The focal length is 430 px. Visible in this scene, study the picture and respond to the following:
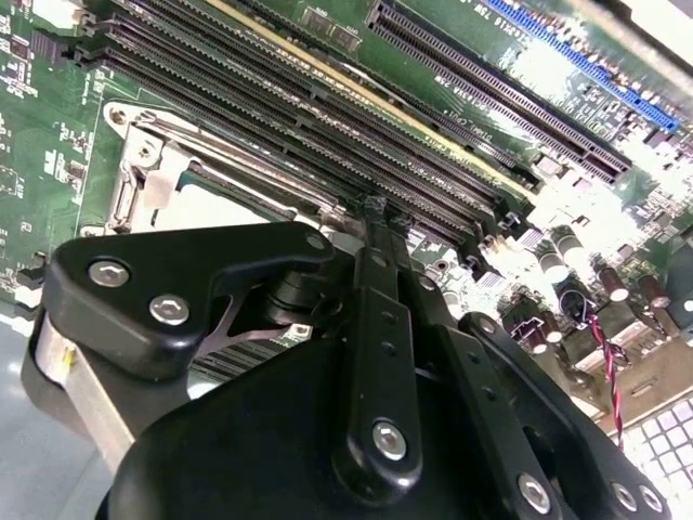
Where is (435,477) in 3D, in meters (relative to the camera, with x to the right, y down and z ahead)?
(0.014, 0.035, 0.068)

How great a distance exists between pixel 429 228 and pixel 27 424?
18.0 cm

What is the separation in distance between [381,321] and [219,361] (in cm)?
12.0

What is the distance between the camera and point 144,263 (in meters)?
0.079

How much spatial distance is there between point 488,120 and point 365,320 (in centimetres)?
8.2

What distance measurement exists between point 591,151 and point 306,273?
0.301 ft

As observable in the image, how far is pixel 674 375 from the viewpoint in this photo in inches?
5.96

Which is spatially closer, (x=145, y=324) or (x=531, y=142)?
(x=145, y=324)

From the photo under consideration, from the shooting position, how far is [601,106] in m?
0.128

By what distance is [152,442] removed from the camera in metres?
0.054

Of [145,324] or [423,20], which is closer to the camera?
[145,324]

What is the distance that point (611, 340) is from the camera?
163 millimetres

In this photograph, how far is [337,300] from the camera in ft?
0.347

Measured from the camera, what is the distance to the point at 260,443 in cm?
6.0

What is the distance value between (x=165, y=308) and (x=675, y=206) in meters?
0.163

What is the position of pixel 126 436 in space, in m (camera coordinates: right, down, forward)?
(-0.032, 0.026, 0.062)

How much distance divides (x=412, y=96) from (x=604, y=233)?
0.087 metres

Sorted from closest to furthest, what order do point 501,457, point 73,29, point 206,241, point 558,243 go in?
point 501,457, point 206,241, point 73,29, point 558,243

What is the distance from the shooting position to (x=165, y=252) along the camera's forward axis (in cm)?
8.3

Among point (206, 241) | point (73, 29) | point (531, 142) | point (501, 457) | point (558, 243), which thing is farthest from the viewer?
point (558, 243)

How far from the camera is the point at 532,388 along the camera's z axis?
0.323ft

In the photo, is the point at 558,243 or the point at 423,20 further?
the point at 558,243

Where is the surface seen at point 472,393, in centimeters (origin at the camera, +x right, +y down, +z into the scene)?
(2.4, 2.5, 7.9)
